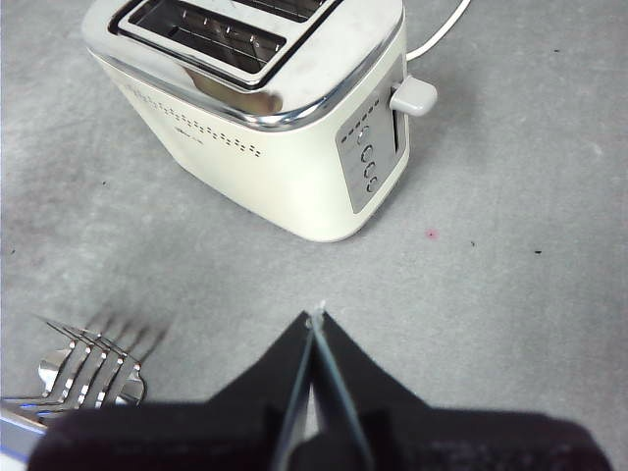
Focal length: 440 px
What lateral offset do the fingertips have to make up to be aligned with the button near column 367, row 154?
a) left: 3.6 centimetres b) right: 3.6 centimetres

b

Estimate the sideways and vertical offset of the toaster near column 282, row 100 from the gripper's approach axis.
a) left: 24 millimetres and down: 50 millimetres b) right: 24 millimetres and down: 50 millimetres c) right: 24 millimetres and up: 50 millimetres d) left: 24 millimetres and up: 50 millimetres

d

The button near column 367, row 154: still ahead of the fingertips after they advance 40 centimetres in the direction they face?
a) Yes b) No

b

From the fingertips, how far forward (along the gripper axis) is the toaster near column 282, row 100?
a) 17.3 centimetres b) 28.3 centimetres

a

